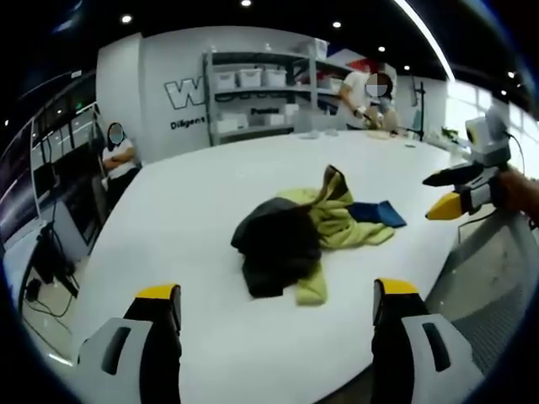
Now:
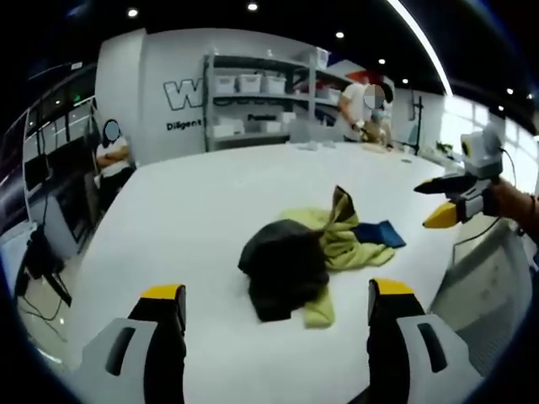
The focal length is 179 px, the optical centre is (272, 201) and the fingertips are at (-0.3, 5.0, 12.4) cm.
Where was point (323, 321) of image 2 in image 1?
[316, 298]
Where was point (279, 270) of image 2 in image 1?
[270, 246]
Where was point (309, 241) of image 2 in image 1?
[298, 215]
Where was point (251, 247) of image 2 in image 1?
[243, 225]
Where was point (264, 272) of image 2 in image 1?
[257, 248]
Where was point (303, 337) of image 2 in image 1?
[296, 315]
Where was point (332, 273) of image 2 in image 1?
[326, 250]
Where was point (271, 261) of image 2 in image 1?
[262, 237]
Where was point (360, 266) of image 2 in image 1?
[356, 245]
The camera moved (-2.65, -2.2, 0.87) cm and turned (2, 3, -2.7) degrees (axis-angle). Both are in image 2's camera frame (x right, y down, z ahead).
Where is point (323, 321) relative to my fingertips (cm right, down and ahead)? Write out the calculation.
In image 1: (316, 298)
Lens distortion: too large to triangulate
Estimated depth ≈ 18.0 cm
Right of the camera ≈ 6.3 cm
Down from the camera ≈ 14.9 cm
From the fingertips = (right, down, depth) - fingertips = (6.3, 14.9, 18.0) - (-0.3, 5.0, 12.4) = (6.6, 9.9, 5.6) cm
Would closing now pinch that exact spot? no
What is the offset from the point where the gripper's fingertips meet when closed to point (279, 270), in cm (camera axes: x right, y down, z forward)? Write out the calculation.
In image 1: (270, 246)
Lens distortion: small
With the camera's turn undone = (270, 246) rotated by (-2, -3, 2.7) degrees = (258, 252)
Disparity in x = 258 - 279 = -21 px
Pixels from centre = 258 - 272 = -14 px
Depth = (focal length × move right - pixels from centre × move ahead) / disparity = (179 × (-2.65) - (-14) × 0.87) / (-21) = (-474.35 - (-12.18)) / (-21) = -462.17 / (-21) = 22.0 cm
Right of the camera ≈ 0.8 cm
Down from the camera ≈ 8.9 cm
From the fingertips = (right, down, depth) - fingertips = (0.8, 8.9, 22.0) - (-0.3, 5.0, 12.4) = (1.1, 3.9, 9.6) cm
Would closing now pinch that exact spot? no
